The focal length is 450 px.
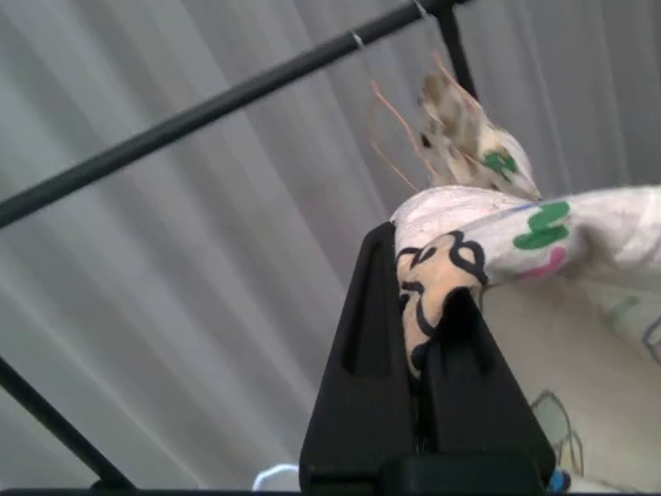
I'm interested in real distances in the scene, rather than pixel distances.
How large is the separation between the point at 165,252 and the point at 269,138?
387 millimetres

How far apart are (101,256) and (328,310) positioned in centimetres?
60.7

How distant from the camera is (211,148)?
1102 mm

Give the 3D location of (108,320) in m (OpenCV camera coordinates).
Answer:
(-0.561, 0.184, 1.163)

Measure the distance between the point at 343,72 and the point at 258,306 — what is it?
2.169 ft

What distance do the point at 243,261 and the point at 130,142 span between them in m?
0.696

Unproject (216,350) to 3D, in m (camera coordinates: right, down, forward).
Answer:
(-0.316, 0.288, 1.270)

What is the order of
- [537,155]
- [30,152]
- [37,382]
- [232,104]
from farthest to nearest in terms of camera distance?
[537,155] > [37,382] > [30,152] > [232,104]

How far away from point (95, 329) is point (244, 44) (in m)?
0.791

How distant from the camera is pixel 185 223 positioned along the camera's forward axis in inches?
44.93

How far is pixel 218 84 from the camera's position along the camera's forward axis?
105.6 cm

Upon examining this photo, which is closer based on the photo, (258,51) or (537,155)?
(258,51)

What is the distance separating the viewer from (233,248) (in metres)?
1.191

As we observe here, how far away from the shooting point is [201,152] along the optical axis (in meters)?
1.100

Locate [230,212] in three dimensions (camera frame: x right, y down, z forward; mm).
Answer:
(-254, -89, 1161)

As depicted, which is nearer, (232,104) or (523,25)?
(232,104)

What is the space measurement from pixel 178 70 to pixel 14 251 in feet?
1.819

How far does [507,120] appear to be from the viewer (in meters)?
1.294

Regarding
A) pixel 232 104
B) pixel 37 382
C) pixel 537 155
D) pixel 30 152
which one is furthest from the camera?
pixel 537 155

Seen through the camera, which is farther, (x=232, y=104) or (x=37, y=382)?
(x=37, y=382)

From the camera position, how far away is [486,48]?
122.2cm

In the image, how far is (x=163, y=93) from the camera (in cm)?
103.8

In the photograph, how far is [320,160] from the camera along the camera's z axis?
1176 millimetres
